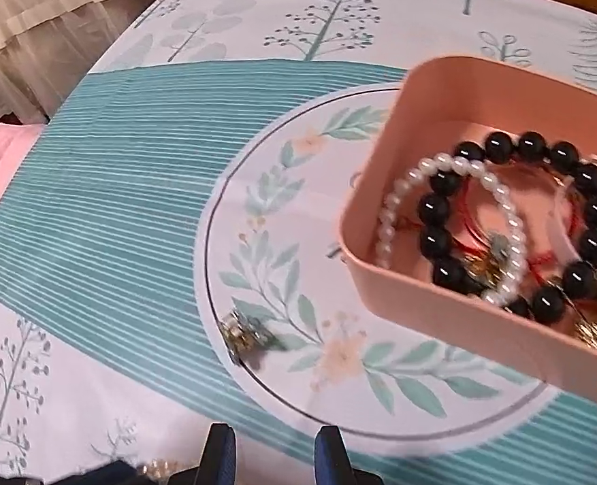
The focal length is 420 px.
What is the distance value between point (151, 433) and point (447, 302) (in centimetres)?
14.2

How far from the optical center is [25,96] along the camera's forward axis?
144.4cm

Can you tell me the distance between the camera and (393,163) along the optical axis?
177 millimetres

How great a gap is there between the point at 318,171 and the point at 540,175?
0.378 feet

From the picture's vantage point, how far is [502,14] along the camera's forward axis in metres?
0.268

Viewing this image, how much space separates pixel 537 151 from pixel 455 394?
0.364 ft

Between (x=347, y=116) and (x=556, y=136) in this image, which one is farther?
(x=347, y=116)

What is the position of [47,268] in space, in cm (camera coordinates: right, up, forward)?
(-16.7, -1.0, 24.5)

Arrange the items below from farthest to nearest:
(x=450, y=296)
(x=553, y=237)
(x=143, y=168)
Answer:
(x=143, y=168) → (x=553, y=237) → (x=450, y=296)

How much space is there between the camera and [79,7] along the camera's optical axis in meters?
0.955

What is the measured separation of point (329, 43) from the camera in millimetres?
282

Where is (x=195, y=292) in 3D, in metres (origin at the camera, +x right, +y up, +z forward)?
(-0.051, -0.024, 0.203)

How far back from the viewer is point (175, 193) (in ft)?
0.791

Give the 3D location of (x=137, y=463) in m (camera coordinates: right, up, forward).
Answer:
(-0.075, -0.100, 0.164)

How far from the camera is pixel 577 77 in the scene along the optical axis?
221mm

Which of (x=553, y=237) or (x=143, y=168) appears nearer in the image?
(x=553, y=237)

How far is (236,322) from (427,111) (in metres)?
0.140

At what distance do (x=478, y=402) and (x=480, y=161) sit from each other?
10.0 cm

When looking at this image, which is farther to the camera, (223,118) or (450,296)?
(223,118)

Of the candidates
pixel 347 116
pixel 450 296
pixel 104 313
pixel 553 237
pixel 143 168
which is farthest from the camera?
pixel 143 168

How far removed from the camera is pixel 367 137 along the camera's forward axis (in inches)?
8.88

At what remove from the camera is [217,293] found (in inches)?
7.83

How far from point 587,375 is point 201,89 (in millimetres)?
289
